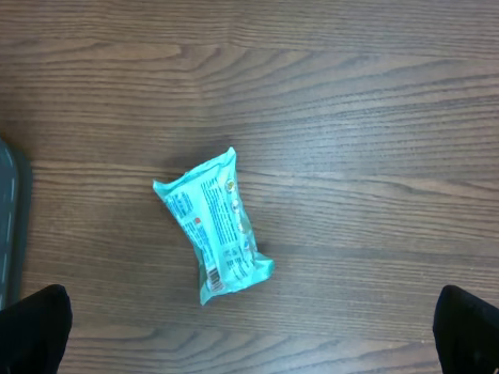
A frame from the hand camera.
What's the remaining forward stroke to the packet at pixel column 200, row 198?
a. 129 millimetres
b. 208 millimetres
b. 208 millimetres
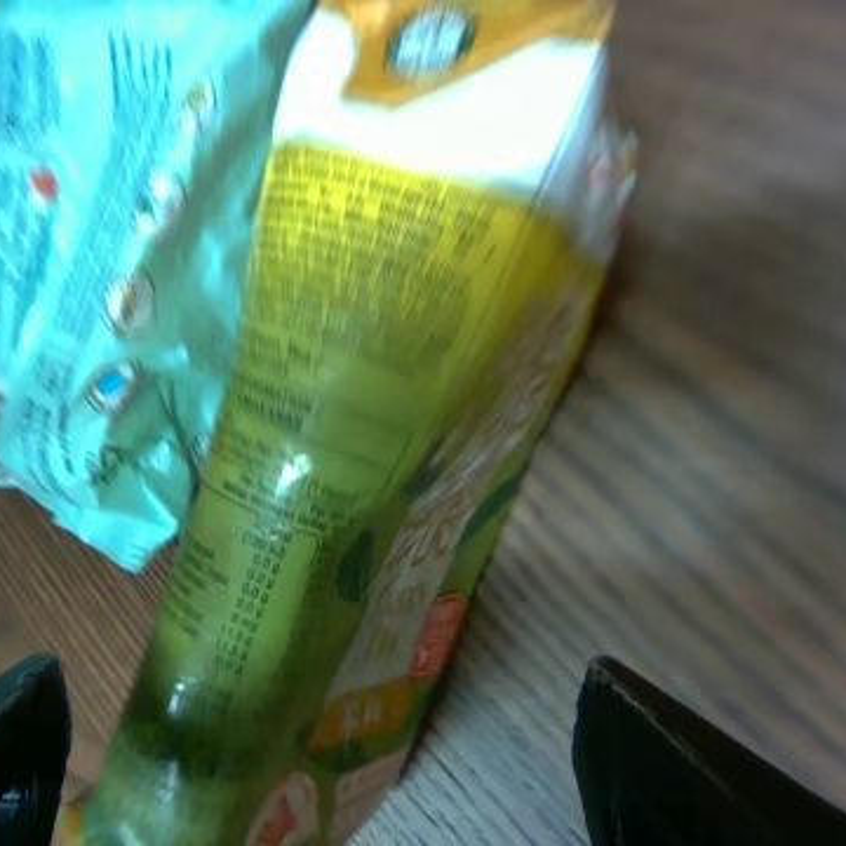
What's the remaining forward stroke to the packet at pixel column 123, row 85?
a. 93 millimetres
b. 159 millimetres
a. 93 millimetres
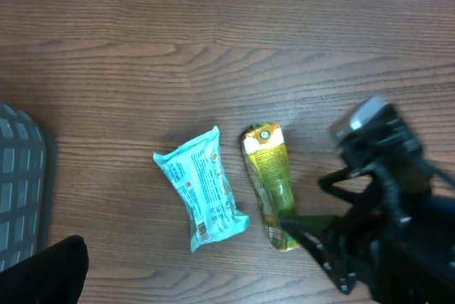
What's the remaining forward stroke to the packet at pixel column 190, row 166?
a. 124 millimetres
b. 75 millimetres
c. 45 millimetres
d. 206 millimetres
d. 206 millimetres
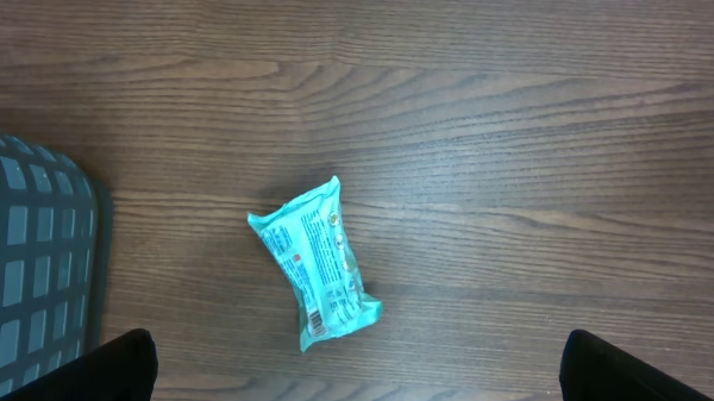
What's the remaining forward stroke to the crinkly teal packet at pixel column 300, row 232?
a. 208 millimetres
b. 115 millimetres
a. 208 millimetres
